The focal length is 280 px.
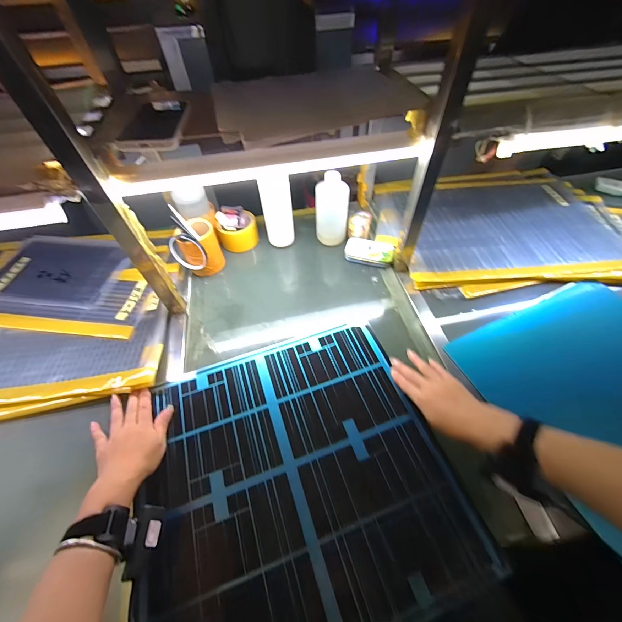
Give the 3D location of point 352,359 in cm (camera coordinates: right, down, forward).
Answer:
(7.7, 9.0, 53.1)

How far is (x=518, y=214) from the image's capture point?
0.742m

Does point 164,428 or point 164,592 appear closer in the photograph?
point 164,592

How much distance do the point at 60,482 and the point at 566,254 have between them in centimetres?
116.0

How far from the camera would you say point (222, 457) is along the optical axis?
437mm

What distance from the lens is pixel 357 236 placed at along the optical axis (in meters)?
0.698

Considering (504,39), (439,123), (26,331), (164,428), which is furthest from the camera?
(504,39)

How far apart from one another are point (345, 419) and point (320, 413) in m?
0.043

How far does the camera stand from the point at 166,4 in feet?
3.673

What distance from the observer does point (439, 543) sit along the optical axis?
373 mm

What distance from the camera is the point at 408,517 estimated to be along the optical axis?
0.389 metres

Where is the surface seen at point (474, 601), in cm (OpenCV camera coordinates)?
(20.2, 35.8, 34.9)

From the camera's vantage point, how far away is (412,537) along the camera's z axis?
0.376 metres

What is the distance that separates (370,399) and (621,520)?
0.964 ft

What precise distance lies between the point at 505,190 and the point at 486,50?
766 mm

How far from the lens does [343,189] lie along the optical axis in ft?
2.015

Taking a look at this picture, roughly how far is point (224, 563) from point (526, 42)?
5.553 ft

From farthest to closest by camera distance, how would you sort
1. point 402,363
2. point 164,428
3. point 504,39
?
1. point 504,39
2. point 402,363
3. point 164,428

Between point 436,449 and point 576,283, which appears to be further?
point 576,283

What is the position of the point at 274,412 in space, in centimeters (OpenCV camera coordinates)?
(-6.1, 17.1, 47.6)

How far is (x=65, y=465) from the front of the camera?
0.521 m

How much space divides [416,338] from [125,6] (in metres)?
1.655

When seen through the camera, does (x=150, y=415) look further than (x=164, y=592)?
Yes
